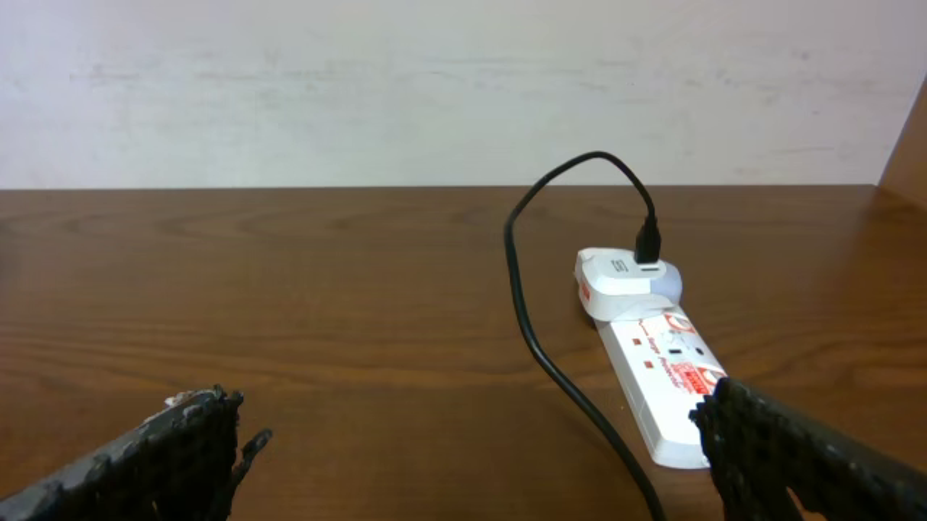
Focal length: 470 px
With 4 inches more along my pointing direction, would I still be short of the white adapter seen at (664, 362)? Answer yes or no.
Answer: yes
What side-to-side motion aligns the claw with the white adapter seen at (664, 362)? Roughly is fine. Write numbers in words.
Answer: right five inches
